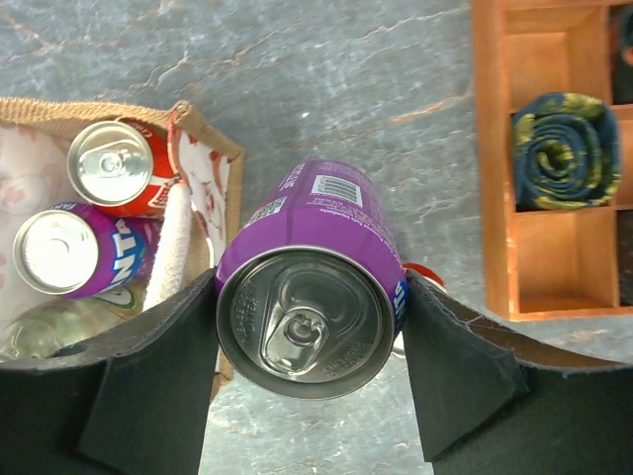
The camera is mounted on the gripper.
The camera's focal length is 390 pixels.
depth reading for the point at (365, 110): 14.1 inches.
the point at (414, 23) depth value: 14.0 inches.
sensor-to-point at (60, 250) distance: 9.6 inches.
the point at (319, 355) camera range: 4.8 inches.
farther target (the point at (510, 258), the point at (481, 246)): The point at (481, 246).
